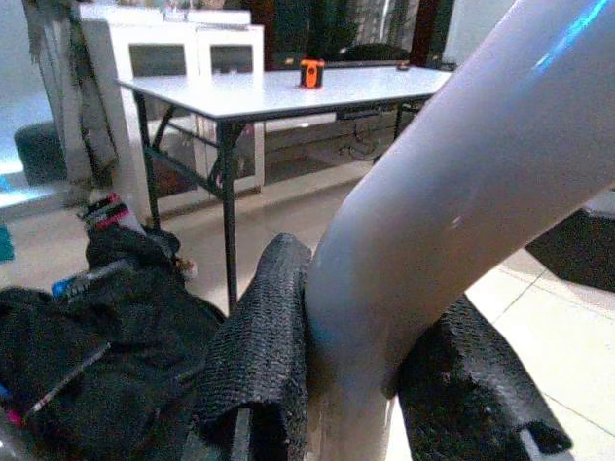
how far between the surface at (182, 376) and the surface at (102, 306)
Use a full sentence.
Answer:
Between the surface at (182, 376) and the surface at (102, 306), the distance is 272 mm.
i need the depth for the surface at (208, 108)
Use a full sentence.
Answer:
The range from the camera to the surface at (208, 108) is 916 mm.
Which one's further back, the surface at (182, 376) or the surface at (362, 323)? Use a full sentence.
Answer:
Comparing how far the surface at (182, 376) and the surface at (362, 323) are from the camera, the farther is the surface at (182, 376).
What's the z-distance of the surface at (415, 211) from the camera? Use a full sentence.
Answer:
From where the picture was taken, the surface at (415, 211) is about 56 mm away.
How far back from the lens is the surface at (462, 67)? Tell me briefly.
Answer:
The depth of the surface at (462, 67) is 61 mm.
What's the distance to the surface at (105, 226) from the camera position? Use a full sentence.
Answer:
The distance from the camera to the surface at (105, 226) is 1159 mm.
From this vantage point, how far off is the surface at (102, 306)? Use a full sentence.
Answer:
Relative to the camera, the surface at (102, 306) sits at a depth of 907 mm.
